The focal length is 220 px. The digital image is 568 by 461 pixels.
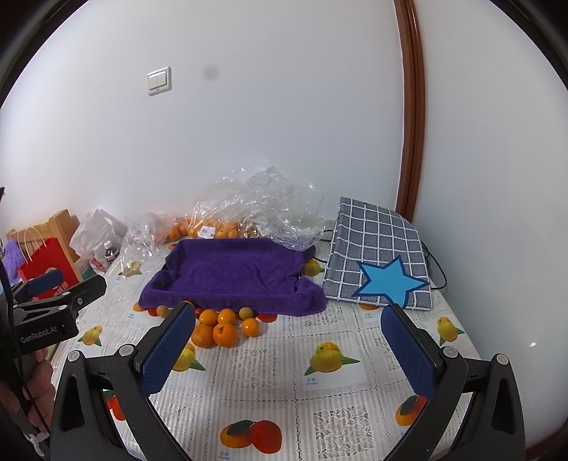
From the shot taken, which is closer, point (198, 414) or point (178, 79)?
point (198, 414)

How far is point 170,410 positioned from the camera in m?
0.216

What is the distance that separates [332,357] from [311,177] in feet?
1.737

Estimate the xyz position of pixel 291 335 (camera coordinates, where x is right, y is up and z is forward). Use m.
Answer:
(0.006, -0.163, 0.351)

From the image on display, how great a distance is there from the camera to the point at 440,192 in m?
0.505

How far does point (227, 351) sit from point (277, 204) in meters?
0.399

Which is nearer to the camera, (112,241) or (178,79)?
(178,79)

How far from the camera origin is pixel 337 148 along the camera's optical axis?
0.621 m

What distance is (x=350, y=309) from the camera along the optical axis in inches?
15.48

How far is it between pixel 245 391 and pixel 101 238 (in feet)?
2.362

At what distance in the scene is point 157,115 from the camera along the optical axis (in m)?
0.528

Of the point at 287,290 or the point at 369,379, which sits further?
the point at 287,290

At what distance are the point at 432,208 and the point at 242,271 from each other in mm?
572

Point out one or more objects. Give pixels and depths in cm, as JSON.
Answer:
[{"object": "purple cloth-lined tray", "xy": [231, 275], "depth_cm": 48.6}]

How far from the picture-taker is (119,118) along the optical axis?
50.4 cm

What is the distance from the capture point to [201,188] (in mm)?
667

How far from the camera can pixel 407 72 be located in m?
0.453

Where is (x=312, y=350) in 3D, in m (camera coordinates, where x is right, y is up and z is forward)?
(0.040, -0.179, 0.326)
